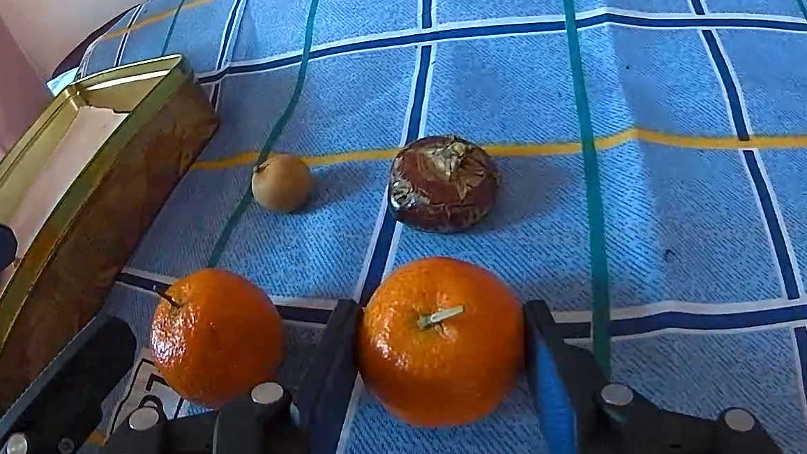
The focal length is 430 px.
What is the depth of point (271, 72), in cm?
24.8
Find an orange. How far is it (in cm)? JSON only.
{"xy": [439, 339], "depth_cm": 9.5}
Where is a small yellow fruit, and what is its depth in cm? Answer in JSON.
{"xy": [280, 181], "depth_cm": 17.1}
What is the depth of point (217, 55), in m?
0.27
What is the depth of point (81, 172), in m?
0.15
